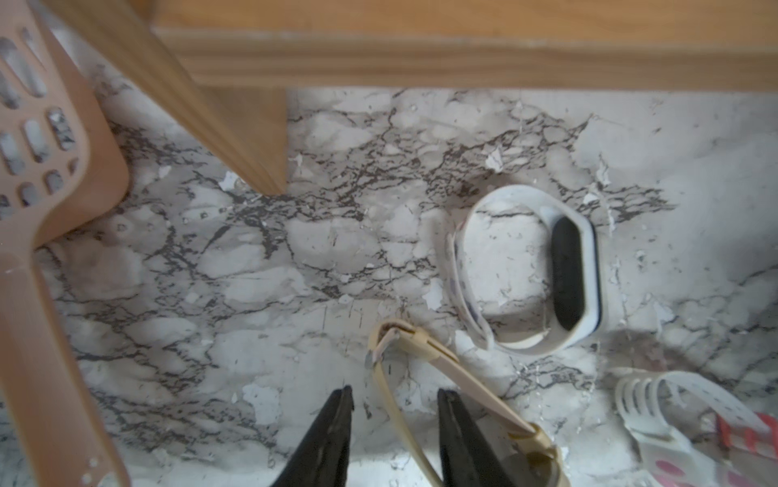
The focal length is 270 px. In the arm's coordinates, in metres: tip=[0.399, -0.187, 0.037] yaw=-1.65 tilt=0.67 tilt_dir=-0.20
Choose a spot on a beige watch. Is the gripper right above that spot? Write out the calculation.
Beige watch: at (421, 350)
Going straight down, the gripper lands at: (387, 384)
Gap right in the picture ≈ 0.013 m
Gap up in the picture ≈ 0.013 m
Picture right, in the arm's axes = (cos(yaw), sin(yaw)) = (cos(-1.65), sin(-1.65)) = (-0.079, -0.997)
Picture up, in the arm's axes = (-sin(yaw), cos(yaw)) = (0.997, -0.079)
Move = gap right × picture right + gap up × picture up = 0.013 × (-0.079, -0.997) + 0.013 × (0.997, -0.079) = (0.012, -0.014) m
Goal = tip + move = (0.399, -0.187) + (0.012, -0.014) = (0.411, -0.201) m
Length of the move = √(0.012² + (-0.014)²) = 0.018 m
Lined up (within 0.02 m)? 0.018 < 0.02, so yes
